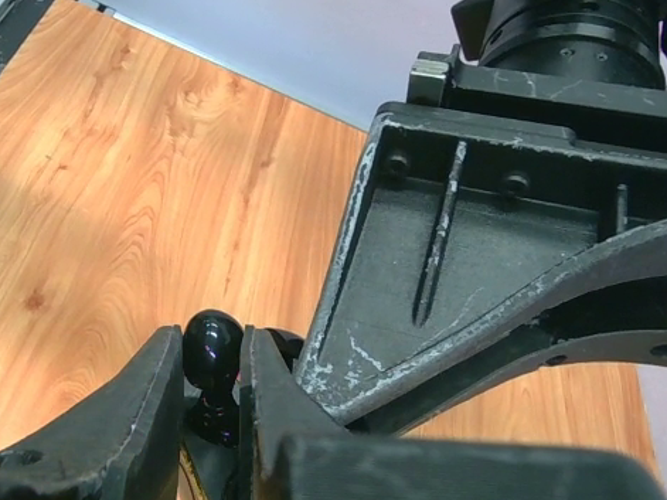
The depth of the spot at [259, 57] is 73.7 centimeters.
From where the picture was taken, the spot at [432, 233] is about 16.0 centimeters away.
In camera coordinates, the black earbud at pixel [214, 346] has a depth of 13.2 centimeters.
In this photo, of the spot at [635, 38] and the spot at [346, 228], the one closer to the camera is the spot at [346, 228].
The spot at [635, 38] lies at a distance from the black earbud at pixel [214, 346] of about 15.8 centimeters.
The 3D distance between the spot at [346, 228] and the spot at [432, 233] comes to 2.2 centimeters.
